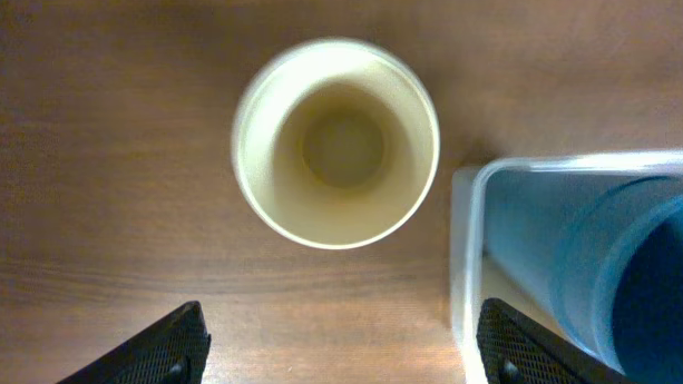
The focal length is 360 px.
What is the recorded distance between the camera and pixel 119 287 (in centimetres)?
35.3

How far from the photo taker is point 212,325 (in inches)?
13.93

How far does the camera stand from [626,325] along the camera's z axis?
18.4 centimetres

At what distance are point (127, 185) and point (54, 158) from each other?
0.073 meters

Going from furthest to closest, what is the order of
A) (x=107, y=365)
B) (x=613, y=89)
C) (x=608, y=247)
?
1. (x=613, y=89)
2. (x=608, y=247)
3. (x=107, y=365)

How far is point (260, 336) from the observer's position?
35.3 cm

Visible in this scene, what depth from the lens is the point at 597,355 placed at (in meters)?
0.143

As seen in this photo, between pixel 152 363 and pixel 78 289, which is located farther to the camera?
pixel 78 289

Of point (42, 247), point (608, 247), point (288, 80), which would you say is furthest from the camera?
point (42, 247)

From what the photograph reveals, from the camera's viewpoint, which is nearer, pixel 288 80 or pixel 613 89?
pixel 288 80

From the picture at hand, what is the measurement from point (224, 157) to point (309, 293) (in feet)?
0.491

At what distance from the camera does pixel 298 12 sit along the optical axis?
0.313 meters

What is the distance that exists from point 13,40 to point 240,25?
0.676ft

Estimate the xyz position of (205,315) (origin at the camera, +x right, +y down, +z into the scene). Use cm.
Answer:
(-13.2, 12.0, 35.2)

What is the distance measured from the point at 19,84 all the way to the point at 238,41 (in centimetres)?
20.7

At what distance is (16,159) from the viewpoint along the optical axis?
1.117ft

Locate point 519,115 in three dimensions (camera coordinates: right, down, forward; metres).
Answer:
(0.158, -0.068, 0.316)

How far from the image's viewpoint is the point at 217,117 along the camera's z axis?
12.90 inches

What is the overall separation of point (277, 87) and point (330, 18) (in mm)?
176

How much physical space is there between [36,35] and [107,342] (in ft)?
0.971

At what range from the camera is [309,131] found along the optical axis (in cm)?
32.5

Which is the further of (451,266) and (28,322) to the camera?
(28,322)

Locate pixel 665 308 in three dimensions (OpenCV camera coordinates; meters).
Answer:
(0.163, 0.059, 0.178)
